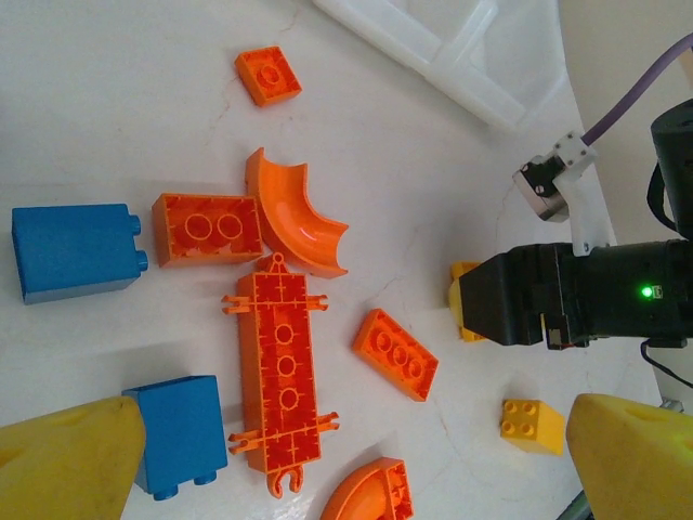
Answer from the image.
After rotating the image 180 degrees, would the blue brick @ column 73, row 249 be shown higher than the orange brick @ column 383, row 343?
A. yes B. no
B.
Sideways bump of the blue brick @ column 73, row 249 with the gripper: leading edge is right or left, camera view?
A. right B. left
B.
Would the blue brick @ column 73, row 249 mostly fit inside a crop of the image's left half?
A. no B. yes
B.
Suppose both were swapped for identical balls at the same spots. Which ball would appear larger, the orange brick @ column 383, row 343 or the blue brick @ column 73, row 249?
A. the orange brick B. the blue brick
B.
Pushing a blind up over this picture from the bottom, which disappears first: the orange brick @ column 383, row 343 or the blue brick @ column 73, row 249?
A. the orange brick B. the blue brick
A.
